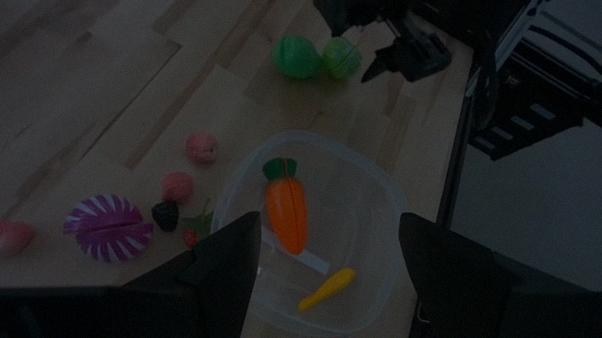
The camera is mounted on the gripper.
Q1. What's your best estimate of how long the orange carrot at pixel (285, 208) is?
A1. 8.9 cm

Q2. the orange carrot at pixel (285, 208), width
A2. 3.8 cm

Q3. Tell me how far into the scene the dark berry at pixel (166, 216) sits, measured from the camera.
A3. 26.7 cm

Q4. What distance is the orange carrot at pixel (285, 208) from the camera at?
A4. 27.8 cm

